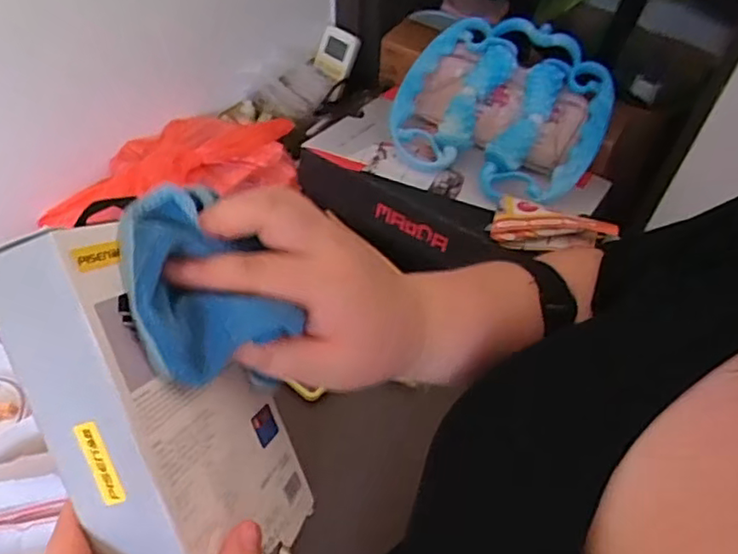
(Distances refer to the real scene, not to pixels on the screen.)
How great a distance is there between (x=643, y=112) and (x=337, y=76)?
41.8 centimetres

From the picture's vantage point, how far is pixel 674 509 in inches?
8.42

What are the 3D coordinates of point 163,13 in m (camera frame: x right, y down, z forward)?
(-0.337, -0.433, 1.019)

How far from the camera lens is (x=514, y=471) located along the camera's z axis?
1.442 feet

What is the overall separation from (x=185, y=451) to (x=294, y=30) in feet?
3.154

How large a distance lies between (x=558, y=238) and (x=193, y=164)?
40.5 cm

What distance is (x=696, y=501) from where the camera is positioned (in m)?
0.211

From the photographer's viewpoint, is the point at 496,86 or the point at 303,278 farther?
the point at 496,86

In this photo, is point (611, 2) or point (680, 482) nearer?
point (680, 482)

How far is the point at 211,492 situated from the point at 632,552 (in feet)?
0.533

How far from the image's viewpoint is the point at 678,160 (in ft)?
2.214

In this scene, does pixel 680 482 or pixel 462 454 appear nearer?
pixel 680 482

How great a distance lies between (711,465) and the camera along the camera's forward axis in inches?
8.48

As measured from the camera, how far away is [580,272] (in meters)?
0.412

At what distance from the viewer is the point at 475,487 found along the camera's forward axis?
44.0 centimetres

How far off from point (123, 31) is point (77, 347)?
989 mm

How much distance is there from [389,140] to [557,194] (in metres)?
0.206

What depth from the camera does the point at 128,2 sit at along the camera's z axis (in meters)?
0.992

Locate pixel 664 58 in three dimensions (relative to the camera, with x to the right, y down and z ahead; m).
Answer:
(0.398, -0.295, 0.827)

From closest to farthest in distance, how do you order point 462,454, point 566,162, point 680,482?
point 680,482, point 462,454, point 566,162

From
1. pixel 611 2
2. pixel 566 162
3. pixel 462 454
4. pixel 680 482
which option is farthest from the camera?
pixel 611 2

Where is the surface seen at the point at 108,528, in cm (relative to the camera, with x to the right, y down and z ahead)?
(-9.7, 9.4, 23.6)

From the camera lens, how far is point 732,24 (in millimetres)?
802
